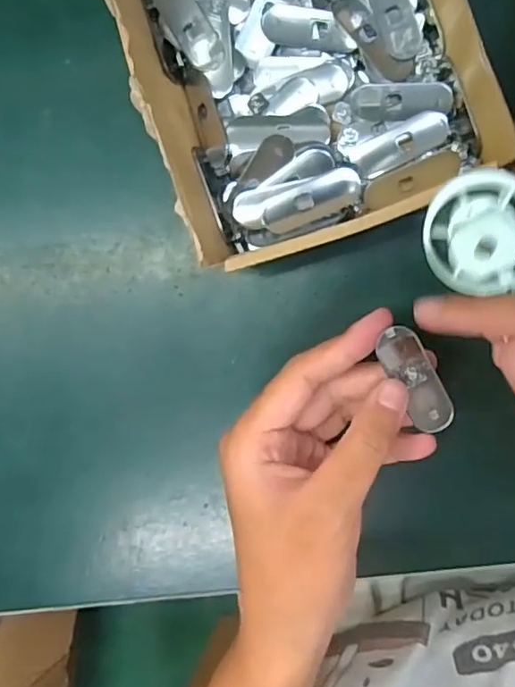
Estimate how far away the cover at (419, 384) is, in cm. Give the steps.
Opposite edges: (388, 328), (442, 432)
Real size ≈ 5.0 cm
Size in the image = sqrt((442 - 388)^2 + (432 - 328)^2) = 117 px
Focal length ≈ 570 px
Distance from the camera = focal length * real size / size in the image = 570 * 5.0 / 117 = 24.4 cm
